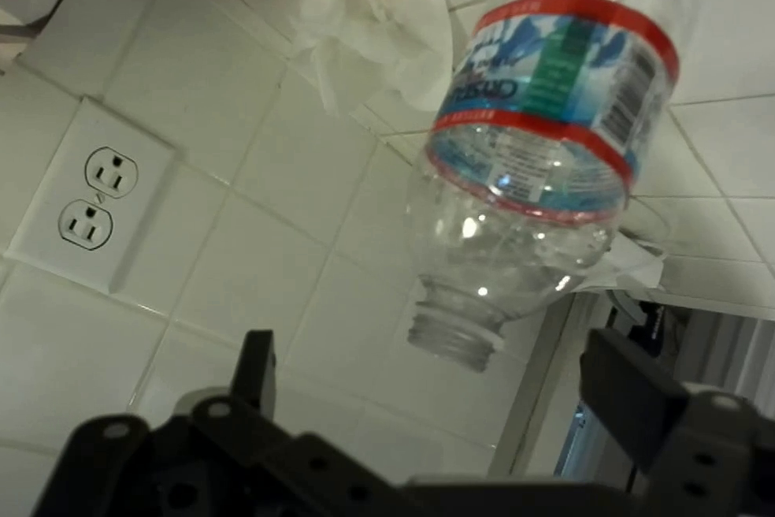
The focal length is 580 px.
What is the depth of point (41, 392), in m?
0.385
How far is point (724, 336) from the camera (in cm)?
131.1
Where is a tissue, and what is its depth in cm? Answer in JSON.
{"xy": [374, 41], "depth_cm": 34.2}
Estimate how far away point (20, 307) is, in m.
0.370
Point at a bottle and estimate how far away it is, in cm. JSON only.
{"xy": [532, 155], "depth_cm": 15.3}
